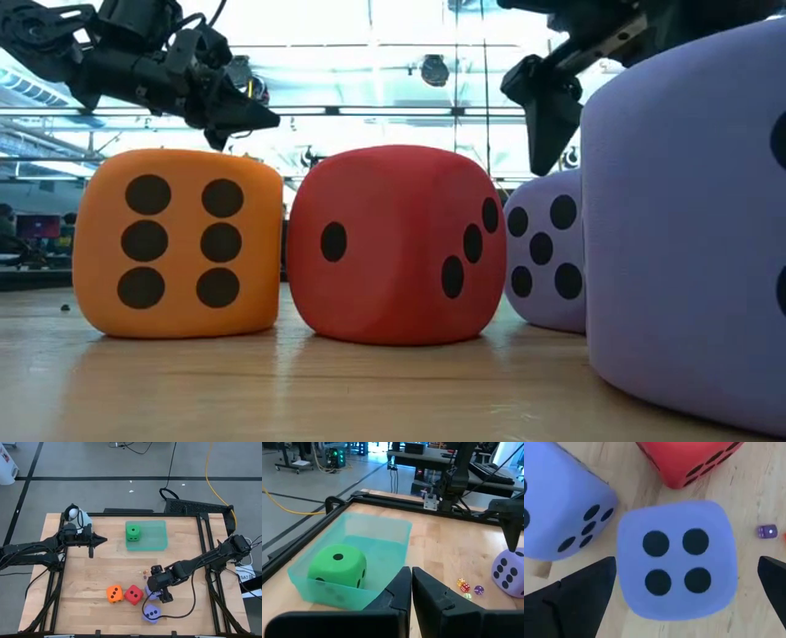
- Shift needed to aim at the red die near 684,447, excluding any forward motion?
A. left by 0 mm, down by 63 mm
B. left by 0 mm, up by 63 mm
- B. left by 0 mm, up by 63 mm
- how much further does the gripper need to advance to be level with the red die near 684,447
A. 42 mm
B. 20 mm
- A. 42 mm
